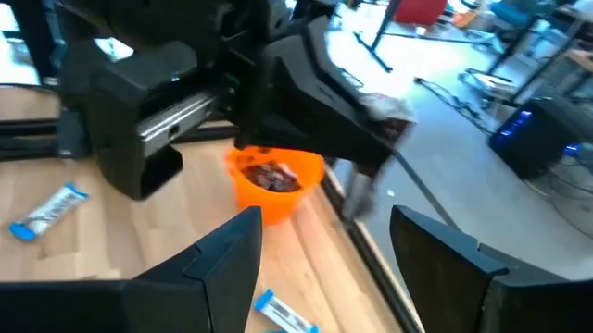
please estimate depth for pixel <530, 63>
Use feet. Digits only.
=> 13.1
What's the camera depth reading for pixel <303, 46>? Use feet. Digits only.
=> 0.5
Quick one: depth of pixel <337, 296>? Use feet. Digits only.
=> 1.5
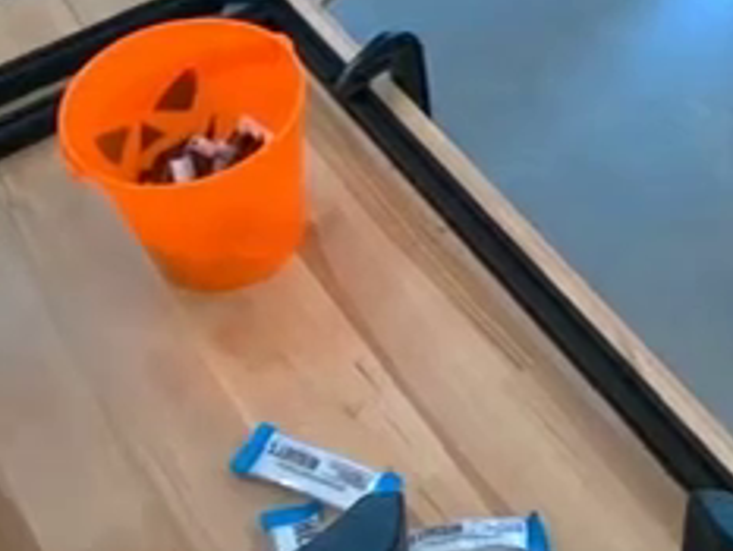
please estimate depth for pixel <545, 511>
Use feet. Digits only.
=> 1.8
What's the camera depth reading for pixel <495, 58>? Use feet. Digits only.
=> 6.9
Quick one: depth of pixel <344, 284>? Use feet. Digits only.
=> 2.2
